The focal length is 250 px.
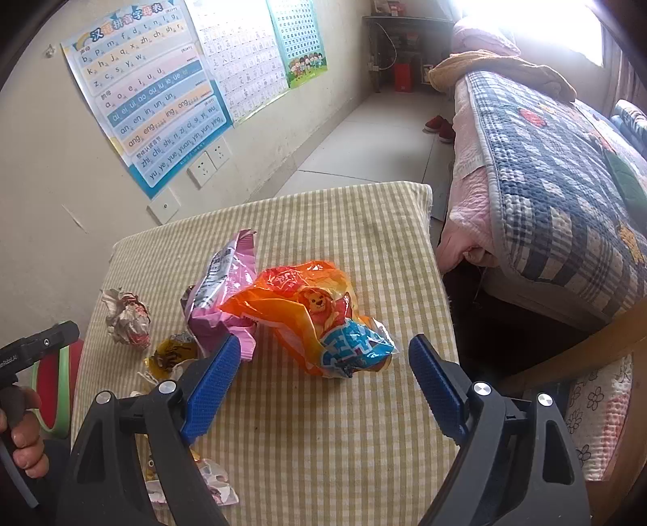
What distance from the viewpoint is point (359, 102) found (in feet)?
4.977

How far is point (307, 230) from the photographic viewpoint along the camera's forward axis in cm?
29.2

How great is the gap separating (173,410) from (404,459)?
17.7 cm

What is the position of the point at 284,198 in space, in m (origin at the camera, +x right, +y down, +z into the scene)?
(-0.055, -0.104, 0.333)

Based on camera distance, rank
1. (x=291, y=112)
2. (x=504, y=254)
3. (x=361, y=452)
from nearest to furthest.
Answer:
(x=361, y=452) → (x=504, y=254) → (x=291, y=112)

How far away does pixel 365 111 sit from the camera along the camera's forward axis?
144.8cm

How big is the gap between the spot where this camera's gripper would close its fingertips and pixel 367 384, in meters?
0.090

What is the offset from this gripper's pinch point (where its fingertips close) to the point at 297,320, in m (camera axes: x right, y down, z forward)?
(-0.020, -0.002, 0.046)

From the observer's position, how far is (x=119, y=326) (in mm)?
200

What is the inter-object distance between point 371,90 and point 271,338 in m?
2.163

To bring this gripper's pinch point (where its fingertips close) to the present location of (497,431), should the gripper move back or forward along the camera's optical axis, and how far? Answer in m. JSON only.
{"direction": "back", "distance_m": 0.083}

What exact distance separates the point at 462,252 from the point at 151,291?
41.1 cm

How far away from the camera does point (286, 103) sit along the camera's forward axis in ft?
3.001

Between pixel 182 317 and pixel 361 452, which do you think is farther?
pixel 182 317

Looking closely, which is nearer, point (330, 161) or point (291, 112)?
point (291, 112)

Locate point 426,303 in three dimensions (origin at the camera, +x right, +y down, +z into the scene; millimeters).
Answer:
(95, 29, 217)

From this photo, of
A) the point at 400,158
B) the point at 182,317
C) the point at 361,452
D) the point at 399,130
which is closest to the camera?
the point at 361,452

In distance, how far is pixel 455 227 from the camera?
26.0 centimetres

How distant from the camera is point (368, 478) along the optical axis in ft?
0.475

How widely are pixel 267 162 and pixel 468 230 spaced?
93.5 centimetres

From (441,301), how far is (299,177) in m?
1.041

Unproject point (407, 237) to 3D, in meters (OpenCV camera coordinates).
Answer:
(0.091, -0.038, 0.259)

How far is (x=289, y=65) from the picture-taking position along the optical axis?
2.679 feet

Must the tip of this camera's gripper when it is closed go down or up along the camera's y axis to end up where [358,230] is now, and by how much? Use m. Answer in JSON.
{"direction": "up", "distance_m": 0.084}

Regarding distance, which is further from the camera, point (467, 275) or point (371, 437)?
point (467, 275)

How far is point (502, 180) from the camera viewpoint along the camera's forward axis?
226 mm

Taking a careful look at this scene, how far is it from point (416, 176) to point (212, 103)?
2.870 ft
